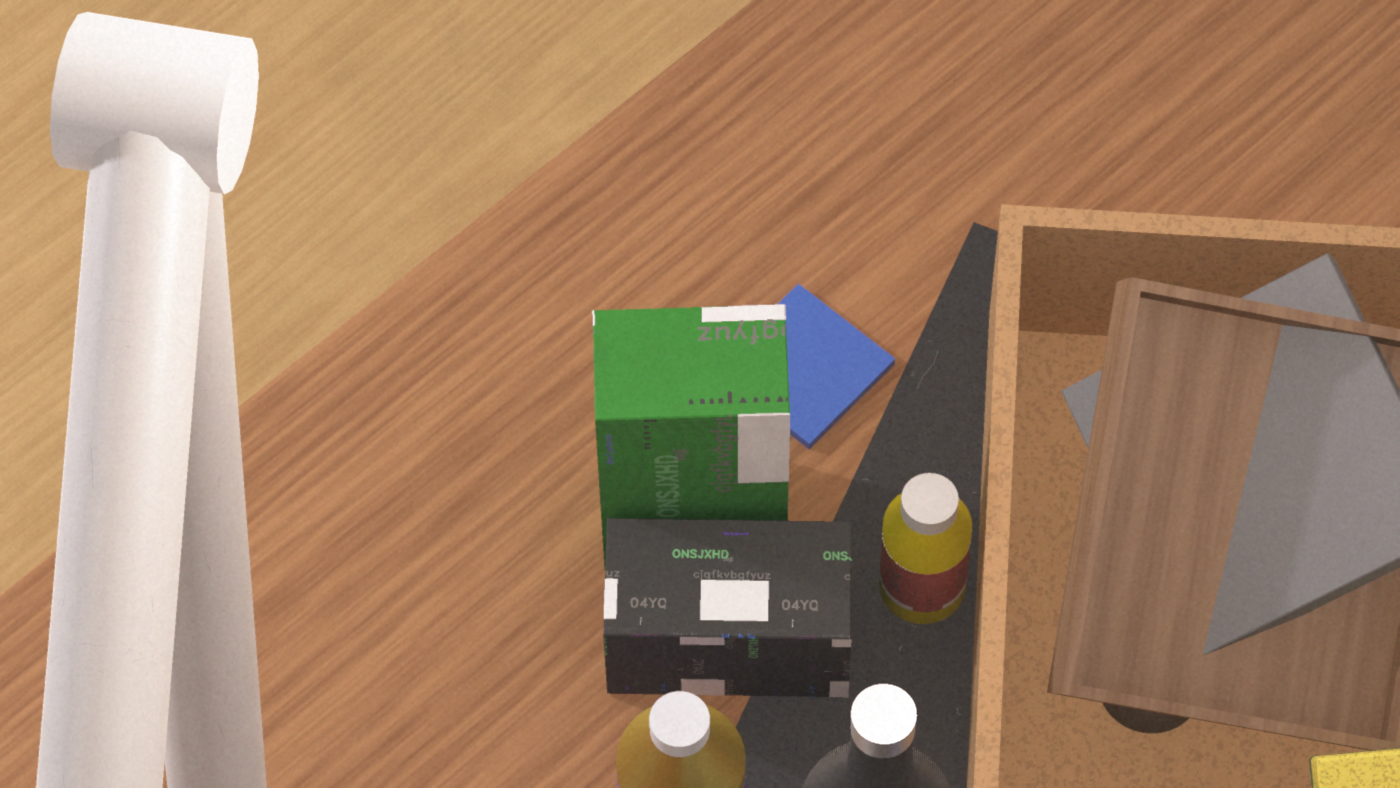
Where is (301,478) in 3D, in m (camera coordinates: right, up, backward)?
(-0.222, -0.047, -2.375)

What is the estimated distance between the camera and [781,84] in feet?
8.184

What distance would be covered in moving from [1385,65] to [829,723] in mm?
534

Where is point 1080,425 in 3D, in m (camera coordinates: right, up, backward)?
(0.201, -0.017, -2.255)

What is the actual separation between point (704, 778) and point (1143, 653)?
0.801ft

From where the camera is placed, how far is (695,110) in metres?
2.486

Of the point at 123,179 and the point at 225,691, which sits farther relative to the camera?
the point at 225,691

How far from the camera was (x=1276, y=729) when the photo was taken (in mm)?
2187

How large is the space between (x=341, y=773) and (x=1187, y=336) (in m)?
0.509

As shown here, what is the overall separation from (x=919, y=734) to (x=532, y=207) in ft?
1.295

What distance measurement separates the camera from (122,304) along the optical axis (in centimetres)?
167.1

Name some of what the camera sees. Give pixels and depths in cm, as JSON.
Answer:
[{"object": "box", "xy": [728, 607], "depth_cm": 225.1}]

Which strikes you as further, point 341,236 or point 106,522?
point 341,236

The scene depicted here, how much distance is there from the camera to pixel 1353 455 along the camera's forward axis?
86.77 inches

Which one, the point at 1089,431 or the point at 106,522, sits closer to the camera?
the point at 106,522

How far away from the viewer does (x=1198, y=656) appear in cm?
221.3

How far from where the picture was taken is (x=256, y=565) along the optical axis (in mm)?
2349

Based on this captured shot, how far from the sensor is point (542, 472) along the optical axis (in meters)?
2.375
